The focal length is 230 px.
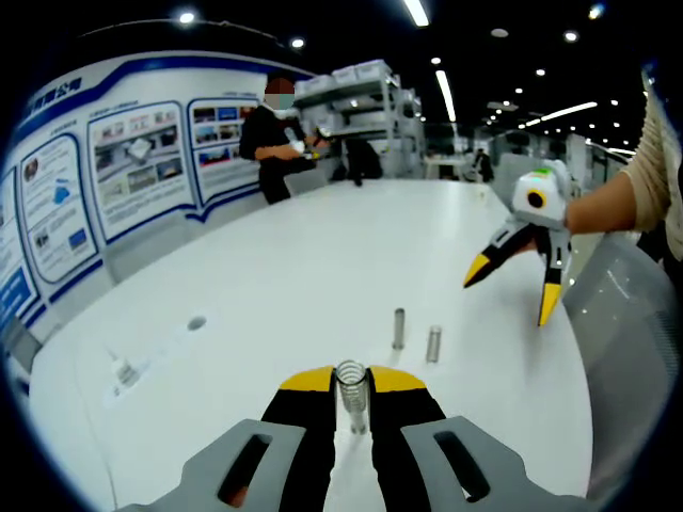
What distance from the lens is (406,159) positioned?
112.23 inches

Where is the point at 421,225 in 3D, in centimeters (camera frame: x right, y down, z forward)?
(22.5, -10.6, 64.3)

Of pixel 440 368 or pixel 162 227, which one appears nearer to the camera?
pixel 440 368

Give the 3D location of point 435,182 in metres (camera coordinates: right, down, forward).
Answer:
(0.611, -0.526, 1.378)

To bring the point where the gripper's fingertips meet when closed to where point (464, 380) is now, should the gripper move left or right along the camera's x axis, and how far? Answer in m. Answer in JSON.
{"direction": "right", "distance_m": 0.128}

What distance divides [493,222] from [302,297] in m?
0.639

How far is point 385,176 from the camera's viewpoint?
2.369 metres

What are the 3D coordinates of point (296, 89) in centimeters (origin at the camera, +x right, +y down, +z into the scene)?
(-61.7, -216.6, 220.4)

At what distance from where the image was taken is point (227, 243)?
68.8 centimetres

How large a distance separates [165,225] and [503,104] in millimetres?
6758

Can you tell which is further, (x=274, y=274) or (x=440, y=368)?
(x=274, y=274)

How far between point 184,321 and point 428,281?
0.456m

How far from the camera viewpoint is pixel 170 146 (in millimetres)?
1341

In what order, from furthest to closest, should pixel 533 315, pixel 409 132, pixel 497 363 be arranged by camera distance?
pixel 409 132 > pixel 533 315 > pixel 497 363

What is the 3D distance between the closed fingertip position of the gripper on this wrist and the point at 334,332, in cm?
18.8

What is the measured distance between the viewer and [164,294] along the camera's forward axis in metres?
0.421

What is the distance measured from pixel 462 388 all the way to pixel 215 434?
270mm

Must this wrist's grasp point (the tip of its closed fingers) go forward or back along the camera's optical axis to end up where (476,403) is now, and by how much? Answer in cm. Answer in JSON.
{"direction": "forward", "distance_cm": 5.4}

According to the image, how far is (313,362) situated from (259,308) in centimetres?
15.6

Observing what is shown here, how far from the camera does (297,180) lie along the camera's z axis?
55.07 inches

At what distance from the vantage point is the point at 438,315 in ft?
0.994

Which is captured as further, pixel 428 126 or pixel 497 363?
pixel 428 126

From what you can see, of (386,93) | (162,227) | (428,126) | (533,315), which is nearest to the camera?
(533,315)

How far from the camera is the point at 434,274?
0.400 metres

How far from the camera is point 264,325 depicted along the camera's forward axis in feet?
1.051

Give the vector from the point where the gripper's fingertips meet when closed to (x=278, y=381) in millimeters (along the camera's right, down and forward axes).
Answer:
(-82, 82, 114)

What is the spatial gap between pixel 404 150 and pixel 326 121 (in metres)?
1.170
